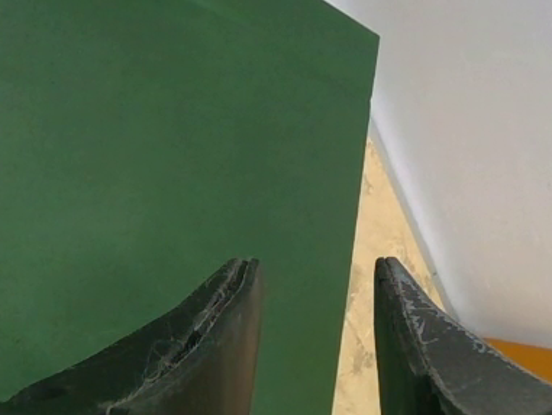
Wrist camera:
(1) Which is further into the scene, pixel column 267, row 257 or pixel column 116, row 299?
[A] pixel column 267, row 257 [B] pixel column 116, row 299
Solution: A
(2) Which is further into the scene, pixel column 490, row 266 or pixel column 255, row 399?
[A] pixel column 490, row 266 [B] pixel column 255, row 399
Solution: A
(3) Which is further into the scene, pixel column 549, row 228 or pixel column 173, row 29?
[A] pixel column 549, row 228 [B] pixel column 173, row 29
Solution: A
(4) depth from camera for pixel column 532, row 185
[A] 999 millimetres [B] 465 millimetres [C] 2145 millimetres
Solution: B
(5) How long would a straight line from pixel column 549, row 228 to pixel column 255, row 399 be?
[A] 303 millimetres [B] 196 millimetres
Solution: A
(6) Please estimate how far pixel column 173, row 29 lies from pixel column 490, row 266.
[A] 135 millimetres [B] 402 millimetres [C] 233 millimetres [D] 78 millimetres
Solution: B
